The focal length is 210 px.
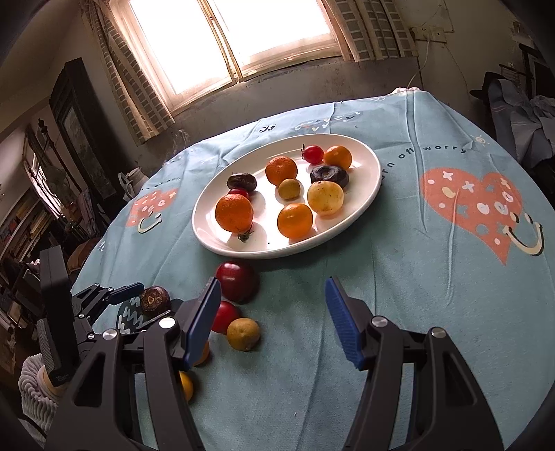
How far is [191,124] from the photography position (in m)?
1.13

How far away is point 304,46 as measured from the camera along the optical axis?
746 millimetres

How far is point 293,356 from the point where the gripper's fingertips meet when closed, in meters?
0.07

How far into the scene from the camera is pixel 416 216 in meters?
0.18

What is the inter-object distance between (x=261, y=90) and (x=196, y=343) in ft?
3.76

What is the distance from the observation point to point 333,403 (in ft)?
0.34

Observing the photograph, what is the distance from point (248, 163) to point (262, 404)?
347 millimetres

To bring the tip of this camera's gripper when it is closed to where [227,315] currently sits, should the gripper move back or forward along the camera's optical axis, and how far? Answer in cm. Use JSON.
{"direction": "forward", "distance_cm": 4.3}

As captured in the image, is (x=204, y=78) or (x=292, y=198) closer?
(x=292, y=198)

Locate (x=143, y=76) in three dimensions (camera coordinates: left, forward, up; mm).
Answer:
(752, 817, 857)

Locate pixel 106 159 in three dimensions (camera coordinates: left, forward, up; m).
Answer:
(1.260, 1.174, 0.502)

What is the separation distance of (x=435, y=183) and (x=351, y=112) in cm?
29.6

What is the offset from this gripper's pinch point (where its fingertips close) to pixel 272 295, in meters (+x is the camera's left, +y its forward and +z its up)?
(0.003, 0.061, -0.027)

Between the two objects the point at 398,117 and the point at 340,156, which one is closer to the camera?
the point at 340,156

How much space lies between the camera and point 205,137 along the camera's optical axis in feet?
3.90

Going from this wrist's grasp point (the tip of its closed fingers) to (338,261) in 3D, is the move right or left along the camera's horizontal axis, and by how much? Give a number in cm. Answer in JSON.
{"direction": "right", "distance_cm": 5.7}

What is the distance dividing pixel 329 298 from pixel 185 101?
1.37 meters

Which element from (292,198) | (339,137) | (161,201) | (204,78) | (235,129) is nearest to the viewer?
(292,198)

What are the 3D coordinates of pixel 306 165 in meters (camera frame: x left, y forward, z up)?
(-0.050, 0.320, 0.094)

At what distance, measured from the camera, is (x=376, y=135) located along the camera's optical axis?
30.1cm

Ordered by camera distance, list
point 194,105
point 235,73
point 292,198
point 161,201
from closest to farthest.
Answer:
point 292,198, point 161,201, point 235,73, point 194,105

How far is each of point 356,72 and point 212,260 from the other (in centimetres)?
104.8

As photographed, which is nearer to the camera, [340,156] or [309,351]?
[309,351]

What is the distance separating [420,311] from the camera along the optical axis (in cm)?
12.1

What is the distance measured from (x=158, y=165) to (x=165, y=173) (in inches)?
38.98

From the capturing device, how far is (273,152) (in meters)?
0.36

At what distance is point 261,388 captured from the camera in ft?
0.42
